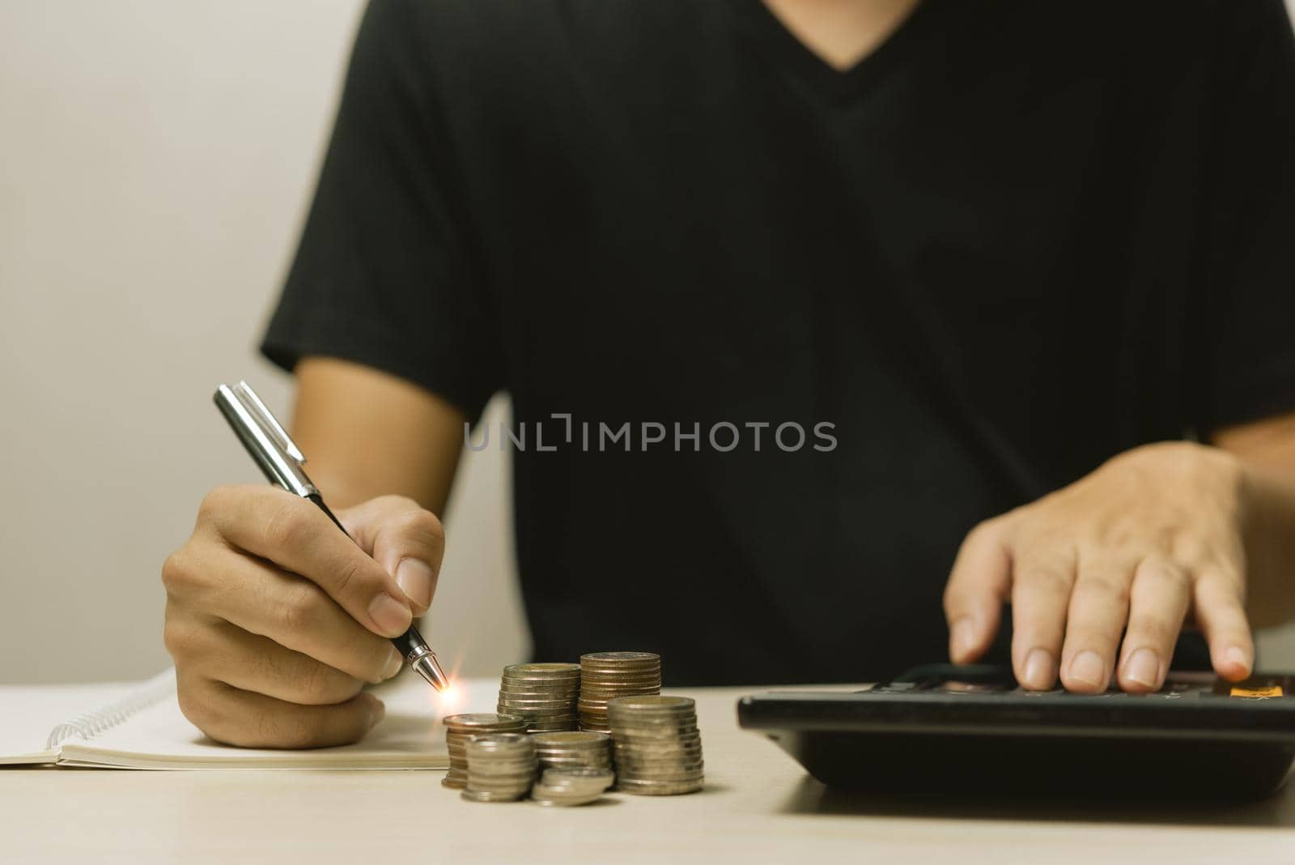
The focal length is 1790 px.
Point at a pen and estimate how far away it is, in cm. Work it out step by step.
Location: (299, 483)
Endpoints: (224, 385), (444, 688)
Apparent size = sqrt((444 - 224)^2 + (688 - 385)^2) = 374 px
Physical size: about 13.0 cm
Distance = focal length * physical size / apparent size = 1790 * 13.0 / 374 = 62.2 cm
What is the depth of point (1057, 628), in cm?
59.5
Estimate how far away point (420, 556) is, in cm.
60.2
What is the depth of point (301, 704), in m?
0.591
